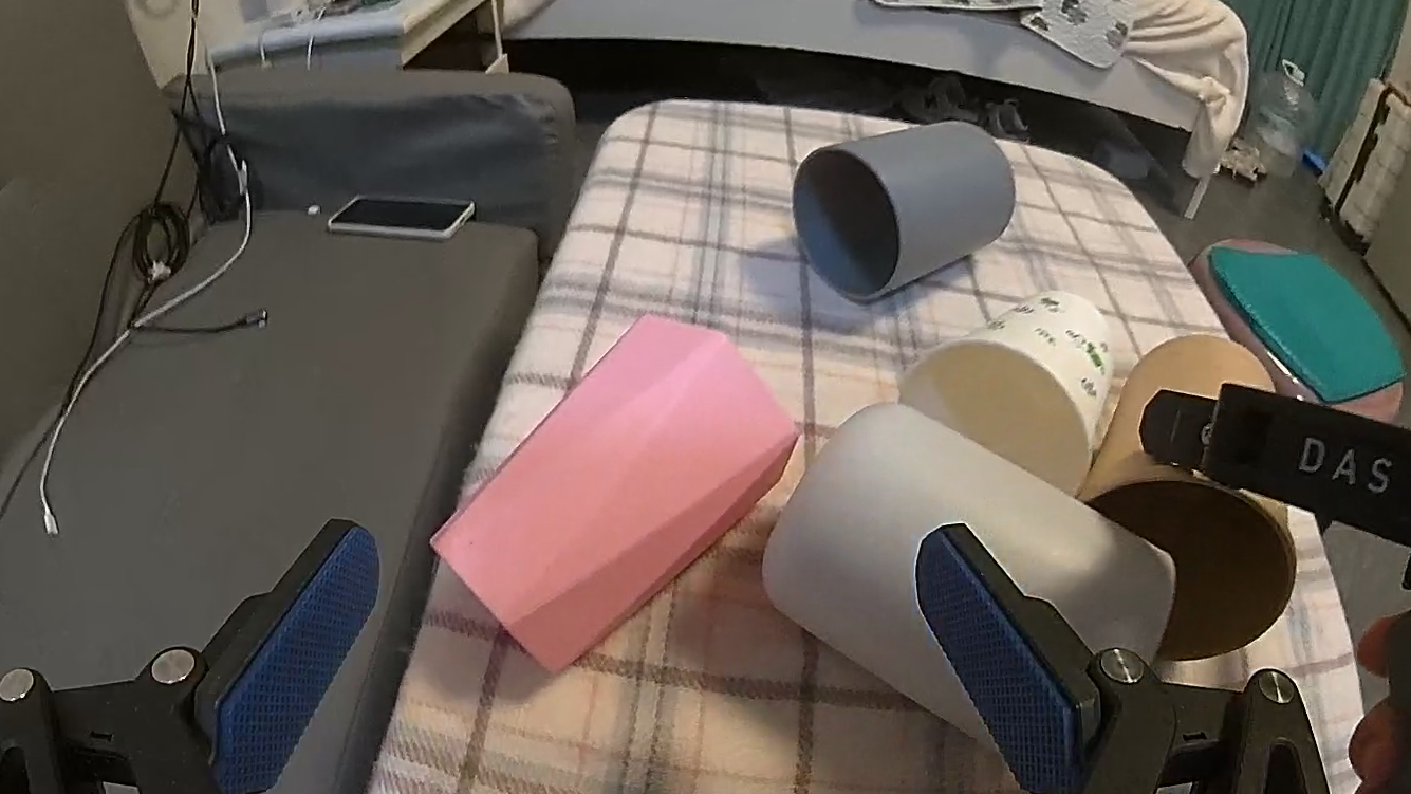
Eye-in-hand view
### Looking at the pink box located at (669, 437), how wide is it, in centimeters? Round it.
6 cm

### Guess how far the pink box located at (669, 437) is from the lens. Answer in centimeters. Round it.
17 cm

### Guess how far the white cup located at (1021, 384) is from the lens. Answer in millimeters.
175 mm

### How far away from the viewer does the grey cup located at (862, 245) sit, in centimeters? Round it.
30 cm

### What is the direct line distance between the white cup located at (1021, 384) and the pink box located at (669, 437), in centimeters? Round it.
11 cm

